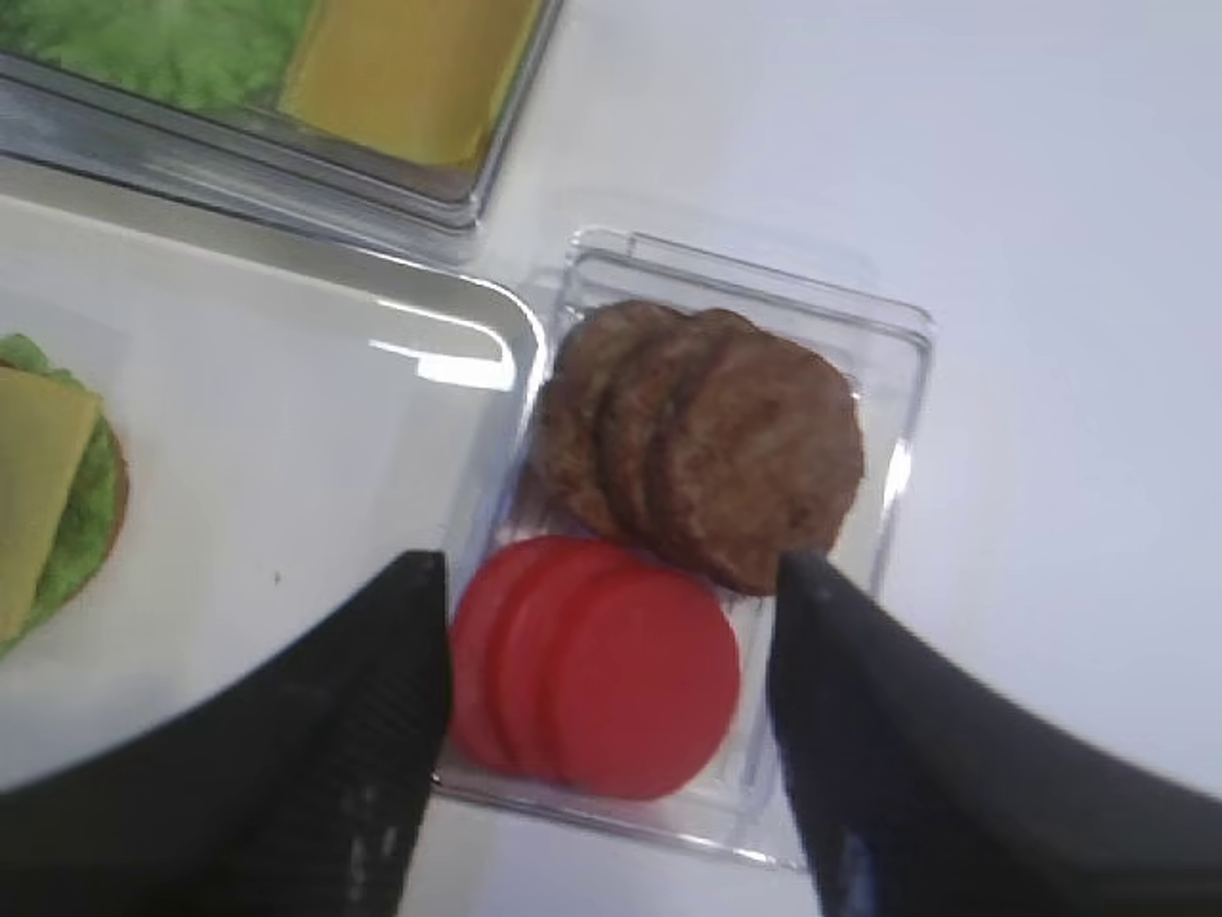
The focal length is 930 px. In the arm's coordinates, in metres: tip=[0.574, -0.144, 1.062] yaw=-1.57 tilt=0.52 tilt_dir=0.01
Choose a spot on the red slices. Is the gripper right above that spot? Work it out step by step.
Red slices: at (602, 671)
Going straight down, the gripper lands at: (608, 585)
Offset right in the image: about -0.002 m
Offset up in the image: about -0.028 m
Image right, in the arm's axes = (cos(yaw), sin(yaw)) = (cos(-1.57), sin(-1.57)) = (0.001, -1.000)
Image up, in the arm's axes = (-sin(yaw), cos(yaw)) = (1.000, 0.001)
Move = offset right * image right + offset up * image up = -0.002 * (0.001, -1.000) + (-0.028) * (1.000, 0.001) = (-0.028, 0.002) m
Target = tip + move = (0.574, -0.144) + (-0.028, 0.002) = (0.546, -0.142) m
Distance to move = sqrt((-0.028)^2 + 0.002^2) = 0.028 m
Lined up (within 0.02 m)? 0.028 >= 0.02, so no
